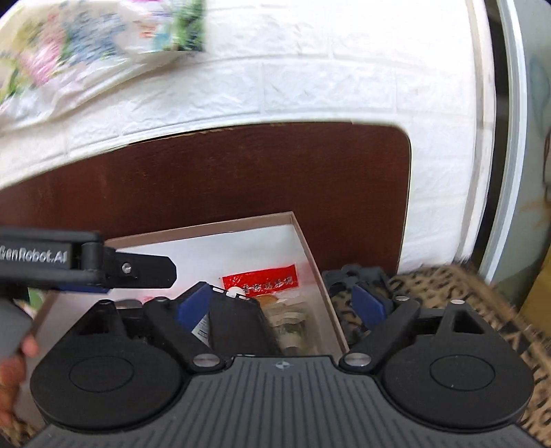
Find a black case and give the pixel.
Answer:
(238, 324)

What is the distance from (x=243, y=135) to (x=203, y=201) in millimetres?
91

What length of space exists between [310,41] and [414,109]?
0.610 ft

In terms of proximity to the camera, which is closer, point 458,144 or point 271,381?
point 271,381

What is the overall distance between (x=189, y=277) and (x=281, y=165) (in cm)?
19.1

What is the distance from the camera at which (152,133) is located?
290mm

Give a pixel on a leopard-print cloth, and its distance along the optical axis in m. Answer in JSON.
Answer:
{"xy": [458, 293], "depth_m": 0.304}

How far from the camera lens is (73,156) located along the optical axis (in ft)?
0.896

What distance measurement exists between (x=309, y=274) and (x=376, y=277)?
0.432ft

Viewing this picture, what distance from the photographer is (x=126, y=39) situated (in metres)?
0.190

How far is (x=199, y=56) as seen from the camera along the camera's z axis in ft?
0.858

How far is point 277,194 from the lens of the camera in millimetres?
309

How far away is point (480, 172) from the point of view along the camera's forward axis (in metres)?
0.382

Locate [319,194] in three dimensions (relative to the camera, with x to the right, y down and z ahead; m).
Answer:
(0.045, -0.036, 0.315)

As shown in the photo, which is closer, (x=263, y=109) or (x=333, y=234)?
(x=263, y=109)

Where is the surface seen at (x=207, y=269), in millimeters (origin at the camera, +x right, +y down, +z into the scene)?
(-99, 61, 328)

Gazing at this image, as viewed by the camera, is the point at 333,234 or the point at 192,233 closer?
the point at 192,233

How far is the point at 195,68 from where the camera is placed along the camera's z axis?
26.7 cm

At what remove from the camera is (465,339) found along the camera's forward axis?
0.180 feet
